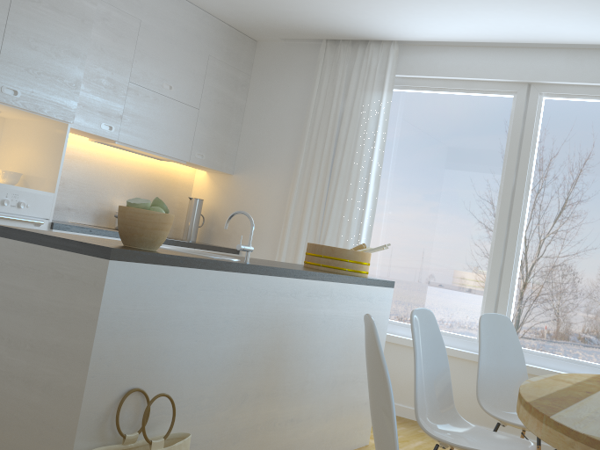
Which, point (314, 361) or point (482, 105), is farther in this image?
point (482, 105)

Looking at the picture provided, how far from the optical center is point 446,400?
3.14 metres

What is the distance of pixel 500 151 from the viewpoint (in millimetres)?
5501

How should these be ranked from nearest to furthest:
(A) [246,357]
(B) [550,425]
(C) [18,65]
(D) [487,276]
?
1. (B) [550,425]
2. (A) [246,357]
3. (C) [18,65]
4. (D) [487,276]

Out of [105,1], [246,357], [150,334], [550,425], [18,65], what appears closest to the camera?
[550,425]

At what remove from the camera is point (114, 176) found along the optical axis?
5.85 m

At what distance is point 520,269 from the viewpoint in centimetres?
535

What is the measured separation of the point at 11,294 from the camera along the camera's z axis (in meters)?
2.70

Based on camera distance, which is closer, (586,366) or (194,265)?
(194,265)

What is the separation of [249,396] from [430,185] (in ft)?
9.31

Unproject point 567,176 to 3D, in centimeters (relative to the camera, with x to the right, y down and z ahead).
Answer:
(182, -33, 526)

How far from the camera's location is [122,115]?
17.3 ft

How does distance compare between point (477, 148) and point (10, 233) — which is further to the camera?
point (477, 148)

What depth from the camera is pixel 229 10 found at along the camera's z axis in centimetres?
576

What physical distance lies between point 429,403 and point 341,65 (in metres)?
3.58

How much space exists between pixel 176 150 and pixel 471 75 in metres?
2.24

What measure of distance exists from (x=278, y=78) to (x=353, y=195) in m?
1.27

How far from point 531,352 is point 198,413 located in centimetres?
294

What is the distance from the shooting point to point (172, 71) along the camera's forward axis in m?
5.65

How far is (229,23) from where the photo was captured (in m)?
6.10

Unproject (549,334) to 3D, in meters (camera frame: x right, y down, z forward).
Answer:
(1.67, 0.73, 5.21)

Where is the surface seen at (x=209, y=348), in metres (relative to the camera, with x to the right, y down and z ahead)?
(-0.35, 0.48, 3.05)

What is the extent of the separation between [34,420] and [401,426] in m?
3.14
